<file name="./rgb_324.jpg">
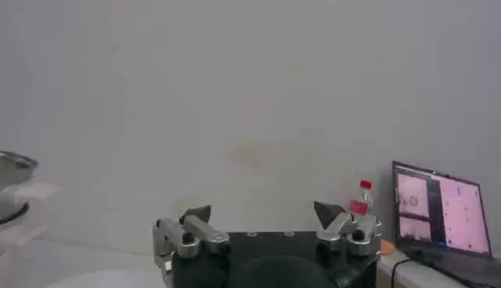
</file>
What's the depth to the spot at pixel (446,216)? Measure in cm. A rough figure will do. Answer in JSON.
{"value_cm": 80}

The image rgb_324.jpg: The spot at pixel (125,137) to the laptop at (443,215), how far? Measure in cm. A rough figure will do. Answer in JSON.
{"value_cm": 97}

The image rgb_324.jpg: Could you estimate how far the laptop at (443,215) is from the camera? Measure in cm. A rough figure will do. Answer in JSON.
{"value_cm": 79}

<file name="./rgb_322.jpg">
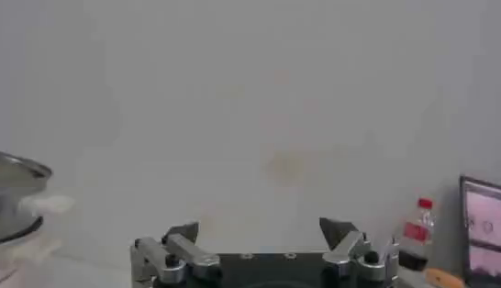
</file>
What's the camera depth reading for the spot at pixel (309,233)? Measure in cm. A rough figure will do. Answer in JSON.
{"value_cm": 72}

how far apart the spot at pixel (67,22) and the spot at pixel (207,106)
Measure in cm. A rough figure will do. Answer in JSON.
{"value_cm": 36}

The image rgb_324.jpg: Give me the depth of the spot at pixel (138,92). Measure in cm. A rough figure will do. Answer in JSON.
{"value_cm": 66}

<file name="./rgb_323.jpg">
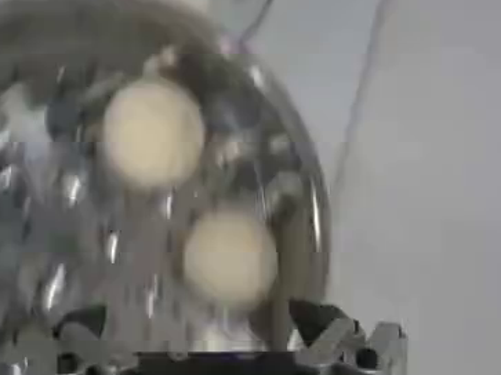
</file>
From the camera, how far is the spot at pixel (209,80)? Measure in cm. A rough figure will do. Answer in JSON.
{"value_cm": 32}

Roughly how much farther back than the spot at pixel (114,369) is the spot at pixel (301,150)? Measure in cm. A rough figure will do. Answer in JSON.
{"value_cm": 20}

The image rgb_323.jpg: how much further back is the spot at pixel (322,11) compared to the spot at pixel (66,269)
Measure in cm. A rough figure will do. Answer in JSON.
{"value_cm": 34}

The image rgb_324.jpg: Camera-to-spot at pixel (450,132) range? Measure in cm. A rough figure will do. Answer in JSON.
{"value_cm": 85}

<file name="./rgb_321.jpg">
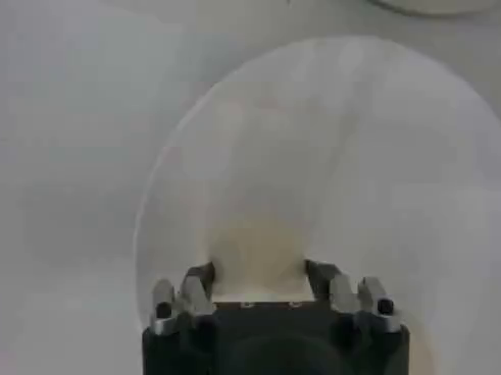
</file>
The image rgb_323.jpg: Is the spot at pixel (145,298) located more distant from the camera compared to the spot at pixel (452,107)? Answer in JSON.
{"value": false}

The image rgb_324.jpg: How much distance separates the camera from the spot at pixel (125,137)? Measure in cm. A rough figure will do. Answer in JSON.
{"value_cm": 66}

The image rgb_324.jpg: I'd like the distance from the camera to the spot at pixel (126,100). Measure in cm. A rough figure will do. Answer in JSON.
{"value_cm": 65}

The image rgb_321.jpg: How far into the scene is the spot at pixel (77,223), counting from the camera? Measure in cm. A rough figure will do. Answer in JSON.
{"value_cm": 22}

